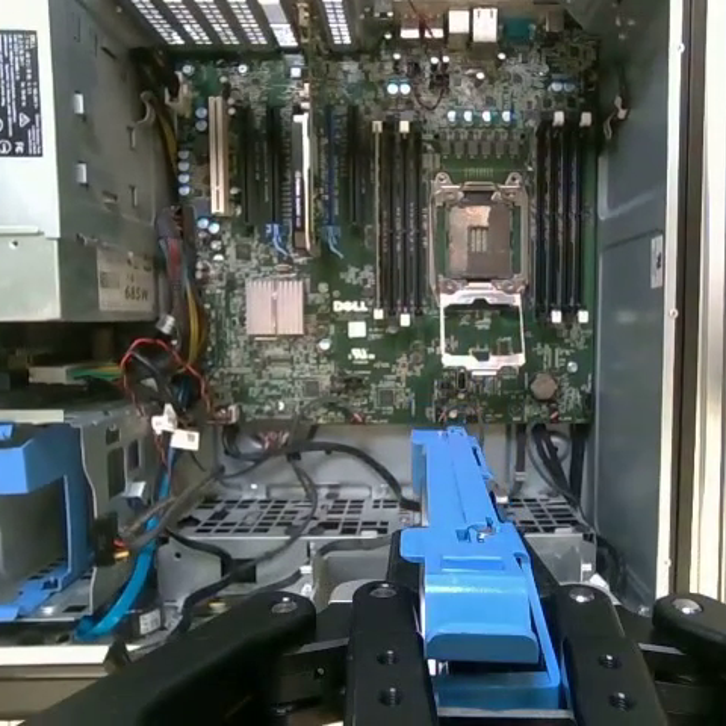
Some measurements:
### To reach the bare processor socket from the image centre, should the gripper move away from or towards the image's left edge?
away from

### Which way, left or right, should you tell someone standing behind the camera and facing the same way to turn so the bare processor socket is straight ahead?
right

